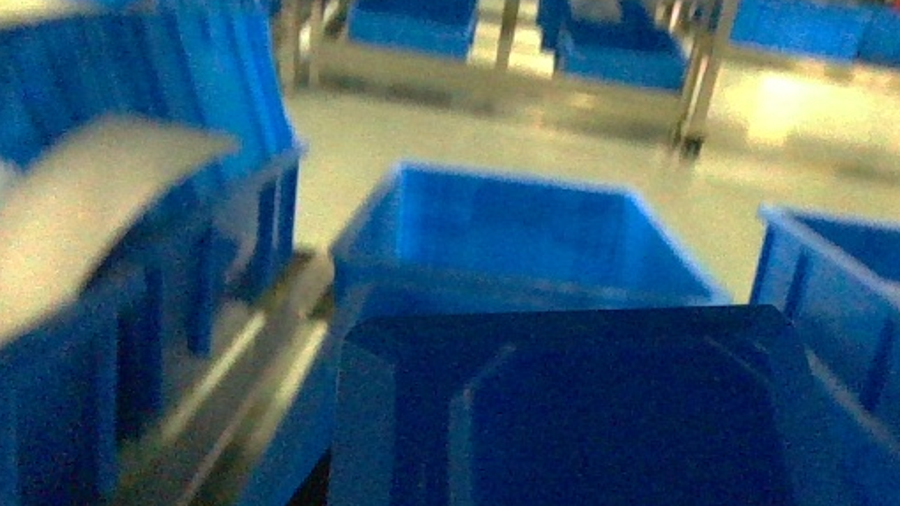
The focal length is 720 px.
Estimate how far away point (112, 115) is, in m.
0.497
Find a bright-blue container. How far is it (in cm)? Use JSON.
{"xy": [476, 234], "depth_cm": 94.2}
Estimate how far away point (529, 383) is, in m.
0.064
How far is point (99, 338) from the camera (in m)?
0.431
